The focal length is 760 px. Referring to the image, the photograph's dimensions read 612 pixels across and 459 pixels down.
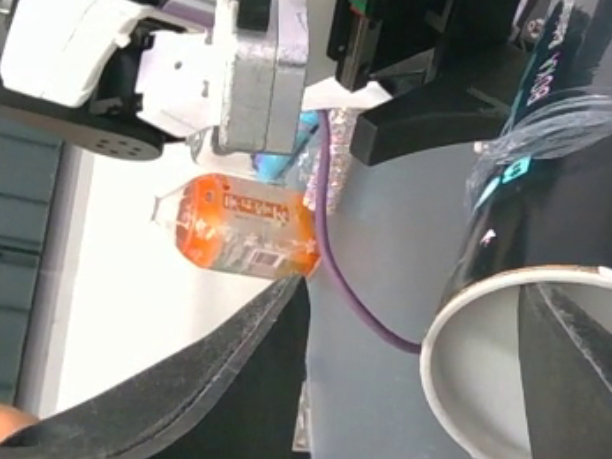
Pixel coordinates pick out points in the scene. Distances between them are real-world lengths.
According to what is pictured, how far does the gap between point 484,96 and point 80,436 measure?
240 millimetres

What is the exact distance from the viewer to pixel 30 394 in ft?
7.314

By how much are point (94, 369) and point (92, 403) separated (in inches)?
91.48

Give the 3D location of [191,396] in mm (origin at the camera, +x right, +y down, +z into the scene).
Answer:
(-13, 19, 90)

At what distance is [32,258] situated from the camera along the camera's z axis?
245.3 cm

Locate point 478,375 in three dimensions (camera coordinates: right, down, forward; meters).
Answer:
(0.038, 0.032, 0.166)

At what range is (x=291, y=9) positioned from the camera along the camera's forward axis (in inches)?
9.09

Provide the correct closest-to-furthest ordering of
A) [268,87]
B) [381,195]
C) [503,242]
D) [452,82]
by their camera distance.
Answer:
[503,242]
[268,87]
[452,82]
[381,195]

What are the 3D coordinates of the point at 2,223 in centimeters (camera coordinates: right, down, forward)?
(-91.4, -2.3, 249.1)

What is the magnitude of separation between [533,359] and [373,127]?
16.4cm

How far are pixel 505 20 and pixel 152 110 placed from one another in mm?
308

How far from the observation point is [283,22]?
0.225m

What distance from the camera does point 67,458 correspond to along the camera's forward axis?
2.62 inches

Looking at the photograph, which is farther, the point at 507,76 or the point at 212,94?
the point at 507,76

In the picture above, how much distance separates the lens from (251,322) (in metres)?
0.118

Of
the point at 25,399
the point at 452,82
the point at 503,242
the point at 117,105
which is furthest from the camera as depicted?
the point at 25,399

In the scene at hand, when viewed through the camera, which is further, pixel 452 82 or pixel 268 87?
pixel 452 82

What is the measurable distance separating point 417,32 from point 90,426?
234mm

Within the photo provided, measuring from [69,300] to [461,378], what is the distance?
7.752 ft

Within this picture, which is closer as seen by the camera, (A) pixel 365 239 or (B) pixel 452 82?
(B) pixel 452 82

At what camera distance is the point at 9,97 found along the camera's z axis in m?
0.529

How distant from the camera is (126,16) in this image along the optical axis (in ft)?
1.374

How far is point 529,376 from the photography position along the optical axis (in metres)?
0.126
